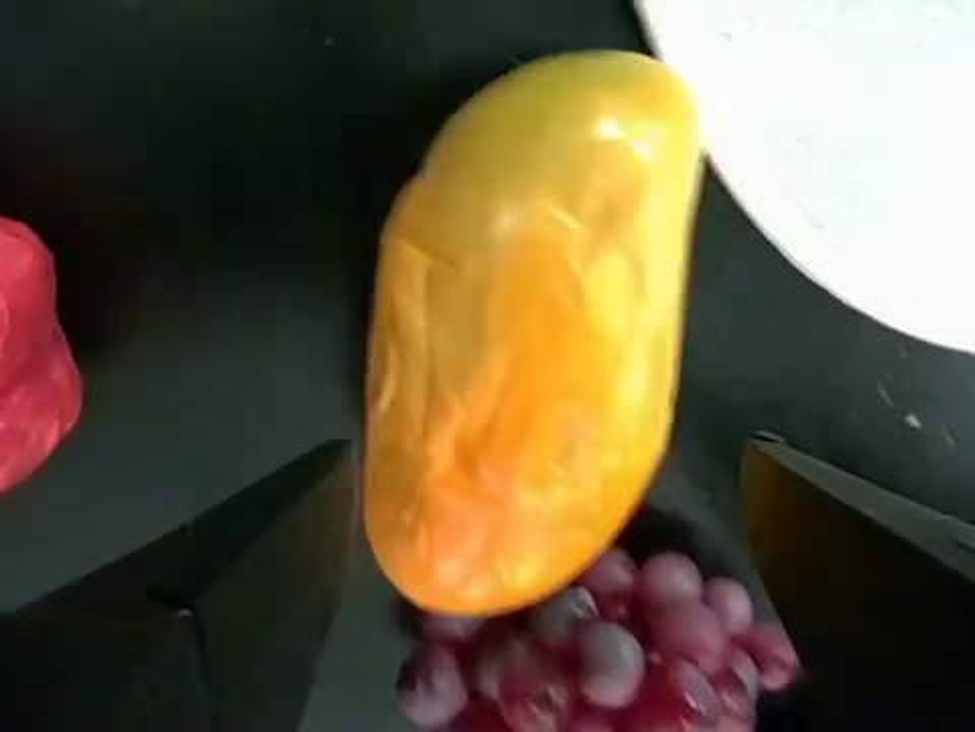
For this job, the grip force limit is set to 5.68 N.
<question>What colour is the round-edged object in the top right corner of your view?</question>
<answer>White</answer>
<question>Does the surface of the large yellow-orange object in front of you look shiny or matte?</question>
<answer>Shiny, with some creases</answer>
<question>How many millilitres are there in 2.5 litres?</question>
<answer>2500 millilitres</answer>
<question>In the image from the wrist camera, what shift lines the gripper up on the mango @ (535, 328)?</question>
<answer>0.4 cm to the left, 2.0 cm up.</answer>
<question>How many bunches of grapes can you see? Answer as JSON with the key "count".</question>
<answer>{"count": 1}</answer>
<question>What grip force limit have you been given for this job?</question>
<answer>5.68 N</answer>
